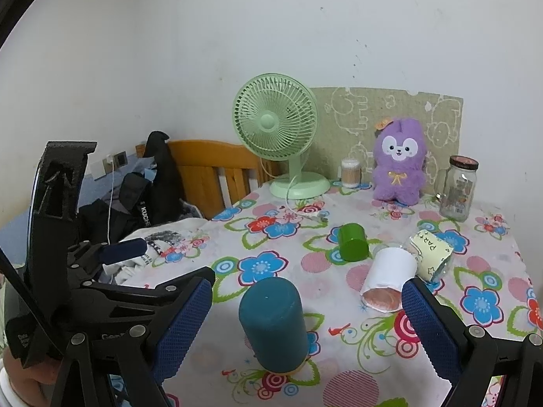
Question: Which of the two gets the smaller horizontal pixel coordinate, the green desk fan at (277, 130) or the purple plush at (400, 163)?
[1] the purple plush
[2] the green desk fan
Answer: [2] the green desk fan

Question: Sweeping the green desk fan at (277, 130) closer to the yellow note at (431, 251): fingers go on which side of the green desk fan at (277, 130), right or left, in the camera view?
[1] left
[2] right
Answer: [1] left

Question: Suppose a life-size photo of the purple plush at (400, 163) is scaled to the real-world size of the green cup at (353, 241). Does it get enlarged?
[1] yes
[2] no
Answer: [2] no

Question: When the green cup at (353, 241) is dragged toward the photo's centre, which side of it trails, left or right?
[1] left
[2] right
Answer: [2] right

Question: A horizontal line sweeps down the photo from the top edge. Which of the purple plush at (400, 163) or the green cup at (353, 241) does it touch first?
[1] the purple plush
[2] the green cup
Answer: [1] the purple plush

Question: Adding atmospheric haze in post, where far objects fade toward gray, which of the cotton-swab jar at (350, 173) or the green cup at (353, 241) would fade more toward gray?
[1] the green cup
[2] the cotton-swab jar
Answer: [2] the cotton-swab jar

